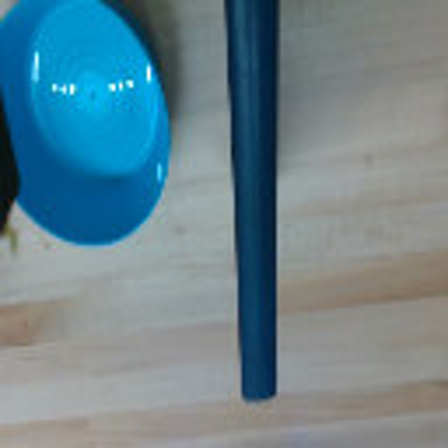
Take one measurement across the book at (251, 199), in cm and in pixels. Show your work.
Actual size: about 1.6 cm
Opposite edges: (236, 199), (274, 199)
Size in pixels = 274 - 236 = 38 px
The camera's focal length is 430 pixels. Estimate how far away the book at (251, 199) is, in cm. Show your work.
Distance = focal length * actual size / size in pixels = 430 * 1.6 / 38 = 18.1 cm
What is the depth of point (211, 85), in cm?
29.7
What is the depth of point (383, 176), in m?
0.32
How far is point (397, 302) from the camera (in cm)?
36.8
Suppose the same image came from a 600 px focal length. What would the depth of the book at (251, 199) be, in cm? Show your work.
Distance = focal length * actual size / size in pixels = 600 * 1.6 / 38 = 25.3 cm
